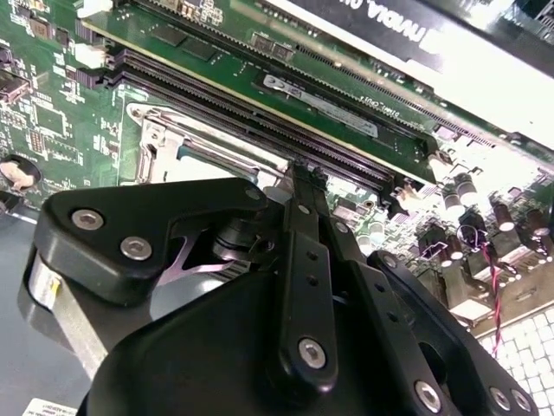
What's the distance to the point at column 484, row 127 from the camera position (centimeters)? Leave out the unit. 6.9
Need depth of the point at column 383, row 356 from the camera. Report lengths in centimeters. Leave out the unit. 7.1
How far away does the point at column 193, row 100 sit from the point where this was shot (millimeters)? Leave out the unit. 152
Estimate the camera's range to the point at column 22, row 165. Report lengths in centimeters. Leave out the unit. 20.2
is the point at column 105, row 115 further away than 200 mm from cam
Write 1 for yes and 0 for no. 0
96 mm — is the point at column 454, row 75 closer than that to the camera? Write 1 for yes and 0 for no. 1
